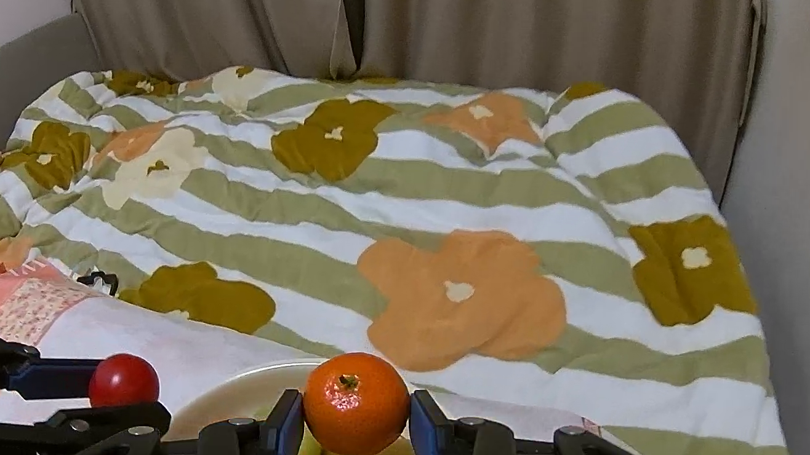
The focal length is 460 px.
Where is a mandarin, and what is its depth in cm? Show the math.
Location: (357, 404)
Endpoints: (326, 361), (385, 448)
Apparent span = sqrt((385 - 326)^2 + (448 - 361)^2) = 105 px
Actual span: about 3.2 cm
Distance from the camera = focal length * actual span / apparent span = 460 * 3.2 / 105 = 14.0 cm
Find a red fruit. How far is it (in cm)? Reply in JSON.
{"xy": [124, 380], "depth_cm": 17.2}
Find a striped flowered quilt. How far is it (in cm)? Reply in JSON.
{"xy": [408, 209], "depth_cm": 69.2}
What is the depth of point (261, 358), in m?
0.333
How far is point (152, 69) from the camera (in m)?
1.397
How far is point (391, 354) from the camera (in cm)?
52.6
